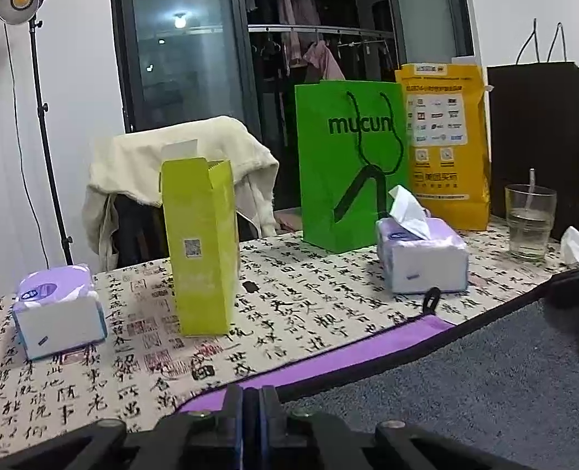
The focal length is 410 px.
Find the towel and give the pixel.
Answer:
(474, 399)

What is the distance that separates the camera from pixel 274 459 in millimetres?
84

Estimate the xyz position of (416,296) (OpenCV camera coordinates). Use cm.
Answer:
(15.4, 7.0, 47.8)

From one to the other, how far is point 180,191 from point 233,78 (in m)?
1.903

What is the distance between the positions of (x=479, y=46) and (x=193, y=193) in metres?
2.971

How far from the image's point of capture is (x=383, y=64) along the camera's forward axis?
3.271 meters

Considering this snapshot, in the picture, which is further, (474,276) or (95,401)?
(474,276)

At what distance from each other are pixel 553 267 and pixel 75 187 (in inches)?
68.36

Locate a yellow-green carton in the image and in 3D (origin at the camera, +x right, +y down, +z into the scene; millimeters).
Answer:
(198, 251), at (-88, 15, 394)

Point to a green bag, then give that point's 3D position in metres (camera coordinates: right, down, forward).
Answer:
[347,161], at (0.092, -0.116, 0.639)

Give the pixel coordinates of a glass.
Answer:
[527,223]

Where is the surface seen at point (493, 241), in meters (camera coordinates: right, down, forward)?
(0.359, 0.001, 0.667)

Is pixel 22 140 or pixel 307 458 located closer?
pixel 307 458

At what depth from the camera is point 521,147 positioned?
71.6 cm

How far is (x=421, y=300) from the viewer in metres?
0.460

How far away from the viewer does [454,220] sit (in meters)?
0.735

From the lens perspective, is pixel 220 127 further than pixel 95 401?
Yes

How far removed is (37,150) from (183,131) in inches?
26.71

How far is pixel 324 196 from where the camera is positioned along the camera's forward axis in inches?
25.64

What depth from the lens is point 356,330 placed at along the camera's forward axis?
1.342 ft

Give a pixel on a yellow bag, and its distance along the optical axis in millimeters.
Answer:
(446, 140), 697 millimeters

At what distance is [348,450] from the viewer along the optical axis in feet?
0.249
